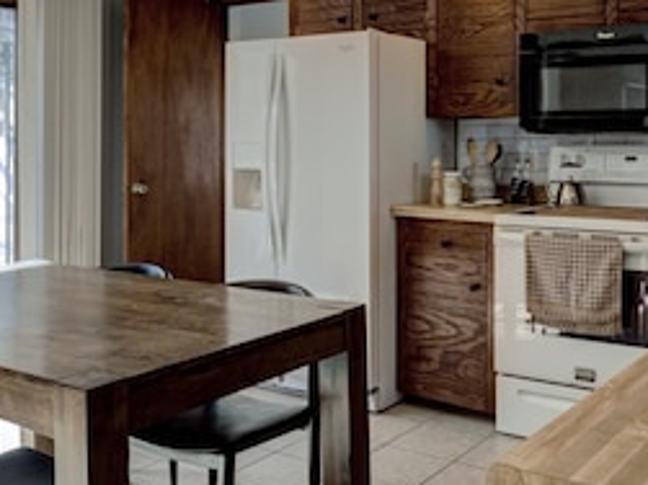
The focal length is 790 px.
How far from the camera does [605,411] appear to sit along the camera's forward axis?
945 mm

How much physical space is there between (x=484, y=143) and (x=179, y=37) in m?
1.92

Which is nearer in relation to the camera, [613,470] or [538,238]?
[613,470]

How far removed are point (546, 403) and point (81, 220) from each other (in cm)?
271

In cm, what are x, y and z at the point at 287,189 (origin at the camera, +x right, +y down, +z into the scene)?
(-17, -26, 378)

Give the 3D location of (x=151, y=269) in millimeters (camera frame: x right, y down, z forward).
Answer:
(-619, 84, 2927)

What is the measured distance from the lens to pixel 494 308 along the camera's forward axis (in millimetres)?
3390

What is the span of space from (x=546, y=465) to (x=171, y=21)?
4.18m

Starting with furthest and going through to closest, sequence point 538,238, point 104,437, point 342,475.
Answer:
1. point 538,238
2. point 342,475
3. point 104,437

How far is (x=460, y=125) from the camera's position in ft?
13.3

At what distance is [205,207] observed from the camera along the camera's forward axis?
16.0 feet

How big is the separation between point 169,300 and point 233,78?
1.90m

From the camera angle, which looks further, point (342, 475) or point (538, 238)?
point (538, 238)

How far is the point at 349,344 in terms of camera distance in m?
2.16

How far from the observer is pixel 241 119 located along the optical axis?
3.96 meters

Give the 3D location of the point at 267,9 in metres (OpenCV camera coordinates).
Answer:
(-0.35, -1.47, 4.81)

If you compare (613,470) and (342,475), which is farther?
(342,475)

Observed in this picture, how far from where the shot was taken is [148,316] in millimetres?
2154

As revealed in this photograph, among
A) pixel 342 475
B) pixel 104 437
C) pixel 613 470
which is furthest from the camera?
pixel 342 475

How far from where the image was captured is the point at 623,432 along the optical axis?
88cm

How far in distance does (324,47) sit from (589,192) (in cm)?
142

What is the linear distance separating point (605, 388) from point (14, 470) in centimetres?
153

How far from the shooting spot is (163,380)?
1.70 metres
